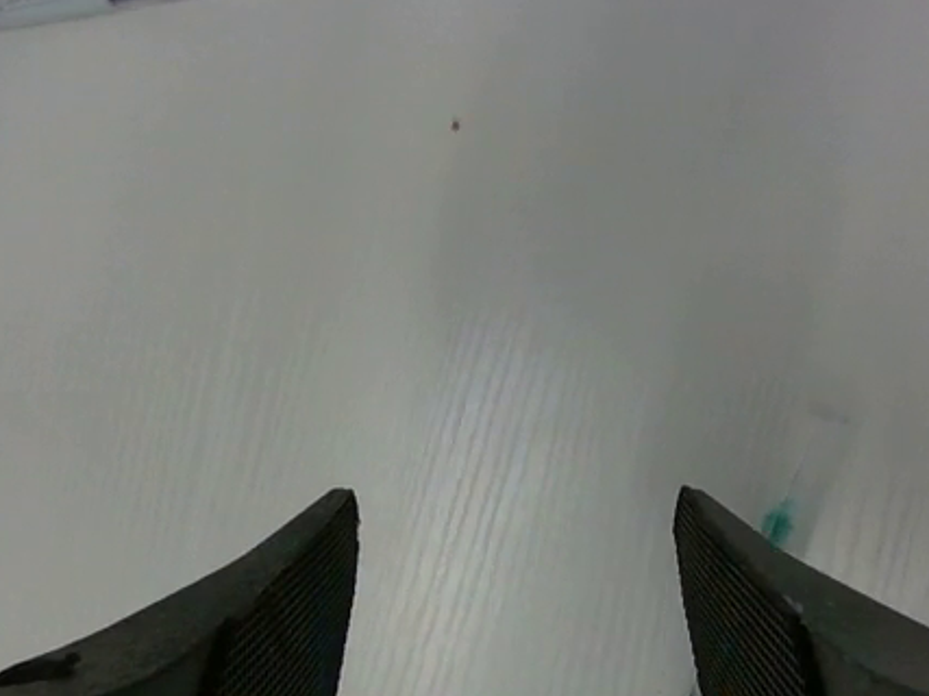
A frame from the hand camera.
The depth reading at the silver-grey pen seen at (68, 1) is two hundred ninety-five millimetres.
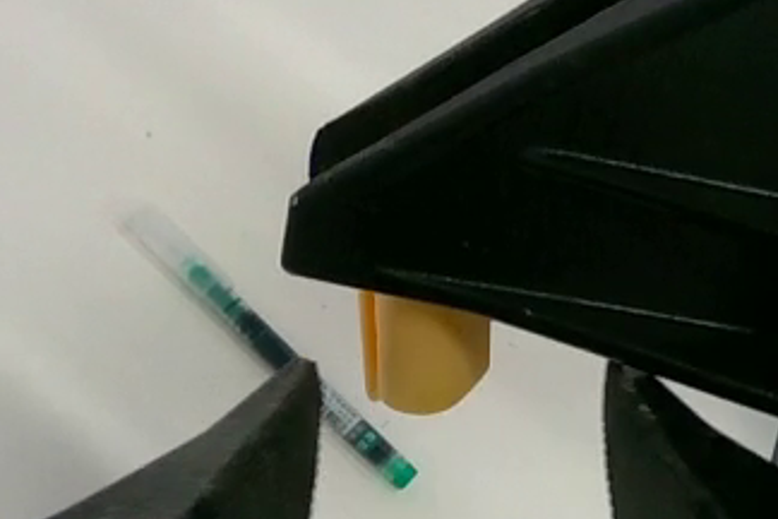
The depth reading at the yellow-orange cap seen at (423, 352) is one hundred forty-eight millimetres.
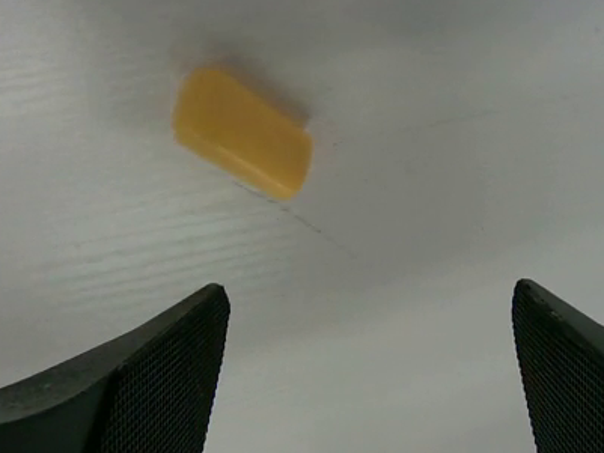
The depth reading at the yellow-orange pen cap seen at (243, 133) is one hundred fifty-seven millimetres.
